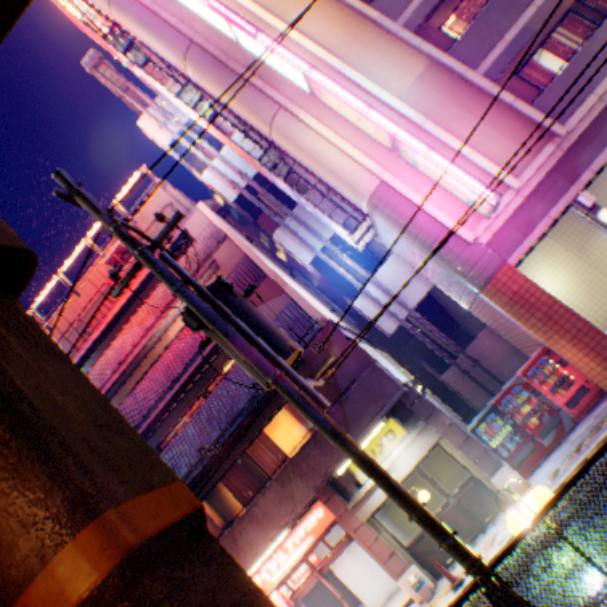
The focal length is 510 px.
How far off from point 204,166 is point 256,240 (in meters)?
11.1

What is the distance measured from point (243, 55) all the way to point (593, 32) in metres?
11.6

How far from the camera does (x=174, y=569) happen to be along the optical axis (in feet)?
12.2

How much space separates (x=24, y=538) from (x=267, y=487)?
41.2ft

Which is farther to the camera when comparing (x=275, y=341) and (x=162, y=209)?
(x=162, y=209)

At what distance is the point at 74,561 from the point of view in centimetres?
335

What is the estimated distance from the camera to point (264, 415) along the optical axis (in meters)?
17.0

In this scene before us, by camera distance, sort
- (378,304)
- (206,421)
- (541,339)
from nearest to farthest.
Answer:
(541,339) → (206,421) → (378,304)

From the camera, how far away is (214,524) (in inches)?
680

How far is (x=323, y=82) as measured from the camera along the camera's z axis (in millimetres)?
15682

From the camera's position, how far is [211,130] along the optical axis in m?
21.5

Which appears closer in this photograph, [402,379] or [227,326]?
[227,326]

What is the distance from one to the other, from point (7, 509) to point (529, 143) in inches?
641

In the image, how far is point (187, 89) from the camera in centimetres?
2049

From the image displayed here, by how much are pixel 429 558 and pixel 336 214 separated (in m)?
13.6

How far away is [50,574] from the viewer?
11.0 feet

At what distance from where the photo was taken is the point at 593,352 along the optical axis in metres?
14.6

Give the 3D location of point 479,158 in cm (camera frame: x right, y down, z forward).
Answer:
(525, -436, 1566)

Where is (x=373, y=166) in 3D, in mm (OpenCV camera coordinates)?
(2183, -4336, 16381)

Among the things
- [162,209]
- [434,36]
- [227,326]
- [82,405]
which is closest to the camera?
[82,405]

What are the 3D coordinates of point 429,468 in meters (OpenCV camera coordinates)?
(4.39, 5.78, 18.13)

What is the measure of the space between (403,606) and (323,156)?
14360mm

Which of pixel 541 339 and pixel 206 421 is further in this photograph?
pixel 206 421
